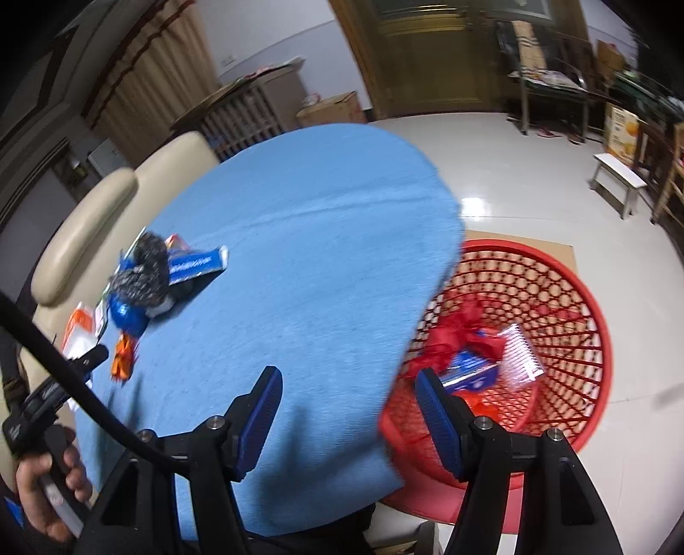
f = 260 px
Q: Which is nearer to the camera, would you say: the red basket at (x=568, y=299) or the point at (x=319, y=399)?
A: point at (x=319, y=399)
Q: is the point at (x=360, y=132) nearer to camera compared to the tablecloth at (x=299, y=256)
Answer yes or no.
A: No
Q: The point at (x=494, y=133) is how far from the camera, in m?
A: 1.402
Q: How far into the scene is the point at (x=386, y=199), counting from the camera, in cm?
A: 26.6
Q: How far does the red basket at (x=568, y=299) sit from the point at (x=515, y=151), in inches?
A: 64.2
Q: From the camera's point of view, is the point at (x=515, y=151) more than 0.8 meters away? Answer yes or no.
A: Yes
